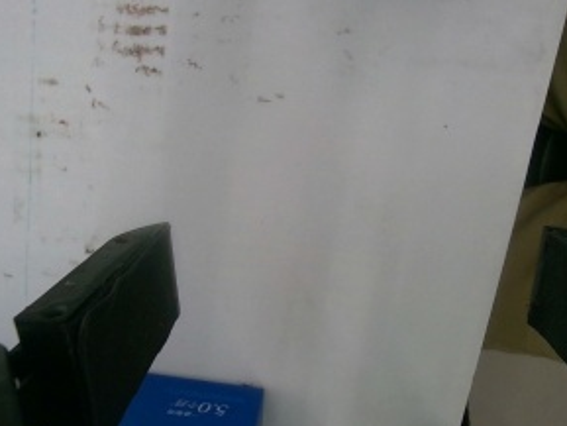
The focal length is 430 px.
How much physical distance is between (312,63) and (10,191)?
0.20 m

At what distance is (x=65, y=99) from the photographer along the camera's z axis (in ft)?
0.85

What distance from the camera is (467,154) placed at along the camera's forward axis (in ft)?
0.81

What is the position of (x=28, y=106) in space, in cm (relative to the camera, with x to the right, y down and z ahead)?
(-15.1, -6.3, 26.2)

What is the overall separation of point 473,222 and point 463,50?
0.333 feet

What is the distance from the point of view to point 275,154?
10.06 inches

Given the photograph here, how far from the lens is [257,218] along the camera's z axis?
263 millimetres

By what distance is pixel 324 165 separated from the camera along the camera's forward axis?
0.25 meters

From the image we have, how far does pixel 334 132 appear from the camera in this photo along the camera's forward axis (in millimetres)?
251

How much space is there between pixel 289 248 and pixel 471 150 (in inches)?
4.90

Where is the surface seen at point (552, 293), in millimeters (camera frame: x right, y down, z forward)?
(56, 17, 85)

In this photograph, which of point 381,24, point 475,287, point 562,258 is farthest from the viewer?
point 475,287

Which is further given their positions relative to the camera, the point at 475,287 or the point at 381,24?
the point at 475,287

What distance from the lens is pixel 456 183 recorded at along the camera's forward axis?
0.25 meters

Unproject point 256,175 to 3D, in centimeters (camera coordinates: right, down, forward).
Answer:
(-1.6, -2.2, 25.9)

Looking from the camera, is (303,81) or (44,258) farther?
(44,258)

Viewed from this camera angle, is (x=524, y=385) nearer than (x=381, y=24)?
No

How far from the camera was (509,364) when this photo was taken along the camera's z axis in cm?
47.2

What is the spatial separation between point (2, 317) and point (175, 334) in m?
0.11

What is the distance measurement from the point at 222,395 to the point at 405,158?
7.34 inches

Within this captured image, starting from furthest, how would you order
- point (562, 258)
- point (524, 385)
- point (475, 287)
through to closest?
point (524, 385) > point (475, 287) > point (562, 258)

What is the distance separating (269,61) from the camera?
0.25 m

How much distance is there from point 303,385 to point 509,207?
17.4 cm
